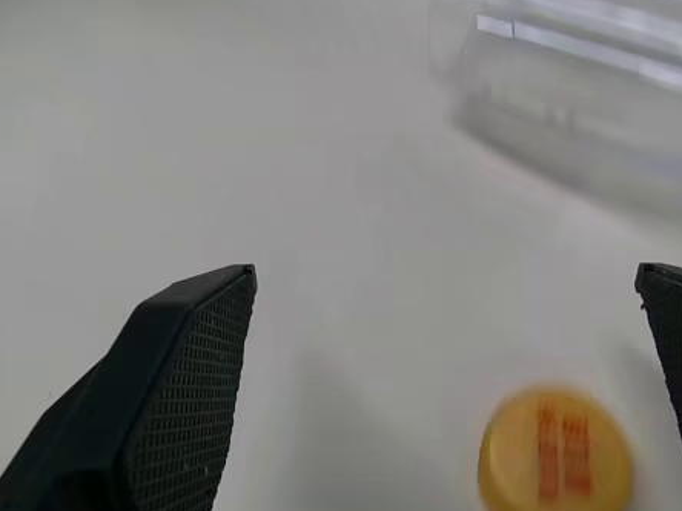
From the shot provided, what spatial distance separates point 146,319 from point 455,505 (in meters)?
0.080

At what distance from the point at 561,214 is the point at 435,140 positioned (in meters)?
0.049

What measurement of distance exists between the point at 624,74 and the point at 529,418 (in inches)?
5.36

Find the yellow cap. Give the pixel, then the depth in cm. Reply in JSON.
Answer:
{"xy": [555, 465], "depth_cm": 12.3}

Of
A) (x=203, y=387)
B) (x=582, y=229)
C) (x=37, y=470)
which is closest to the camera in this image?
(x=37, y=470)

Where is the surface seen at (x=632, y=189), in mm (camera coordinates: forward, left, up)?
(177, -89, 20)

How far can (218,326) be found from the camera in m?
0.088

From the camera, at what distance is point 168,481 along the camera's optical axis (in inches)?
2.66

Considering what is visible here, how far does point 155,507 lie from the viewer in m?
0.065

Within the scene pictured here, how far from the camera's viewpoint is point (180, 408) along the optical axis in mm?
72

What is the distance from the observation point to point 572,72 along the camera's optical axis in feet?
0.677

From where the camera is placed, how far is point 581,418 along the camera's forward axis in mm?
127

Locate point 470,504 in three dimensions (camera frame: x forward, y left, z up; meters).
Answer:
(0.125, -0.027, -0.051)

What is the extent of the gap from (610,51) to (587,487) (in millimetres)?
157

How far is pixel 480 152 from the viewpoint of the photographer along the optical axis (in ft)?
0.632

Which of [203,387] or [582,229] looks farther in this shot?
[582,229]

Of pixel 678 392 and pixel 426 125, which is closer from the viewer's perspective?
pixel 678 392

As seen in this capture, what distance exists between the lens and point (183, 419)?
7.2 centimetres
